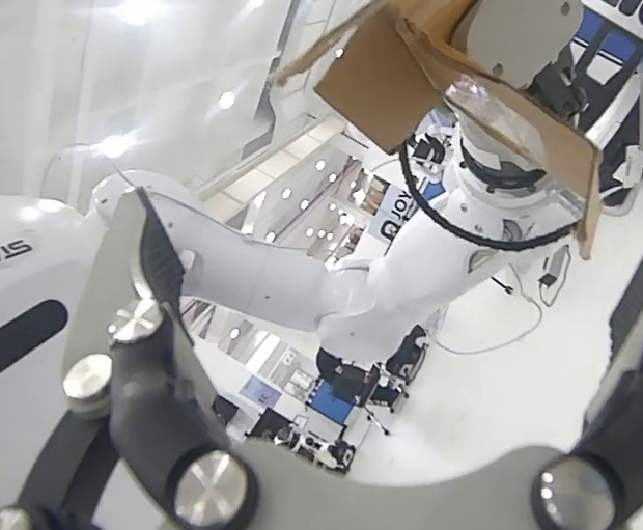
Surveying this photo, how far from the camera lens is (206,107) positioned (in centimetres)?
565.7

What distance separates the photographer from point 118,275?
10.2cm

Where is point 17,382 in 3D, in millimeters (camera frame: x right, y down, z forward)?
(-187, 72, 346)

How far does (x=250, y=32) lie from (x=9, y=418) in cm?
586.7

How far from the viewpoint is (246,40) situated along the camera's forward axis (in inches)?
216.83

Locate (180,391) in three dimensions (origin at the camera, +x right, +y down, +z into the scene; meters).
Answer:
(-0.020, 0.019, 0.083)

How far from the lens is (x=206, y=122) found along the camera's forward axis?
19.001 feet

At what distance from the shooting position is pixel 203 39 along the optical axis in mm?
5123

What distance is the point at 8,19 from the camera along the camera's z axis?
3.73 meters

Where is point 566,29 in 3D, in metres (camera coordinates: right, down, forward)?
(0.101, -0.094, 0.177)

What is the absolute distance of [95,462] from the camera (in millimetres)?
90

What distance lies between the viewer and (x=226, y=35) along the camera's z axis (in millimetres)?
5248

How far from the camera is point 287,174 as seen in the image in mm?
6537
